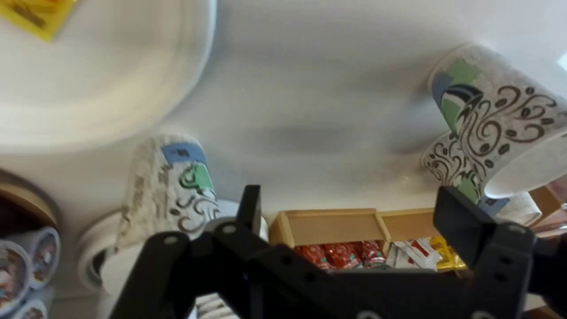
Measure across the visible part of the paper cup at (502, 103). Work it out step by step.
Actual size ≈ 12.4 cm
Opposite edges: (471, 45), (545, 184)
Size in the image = sqrt((545 - 471)^2 + (184 - 45)^2) = 157 px
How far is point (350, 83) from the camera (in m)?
0.277
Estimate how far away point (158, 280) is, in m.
0.088
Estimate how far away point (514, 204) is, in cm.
31.9
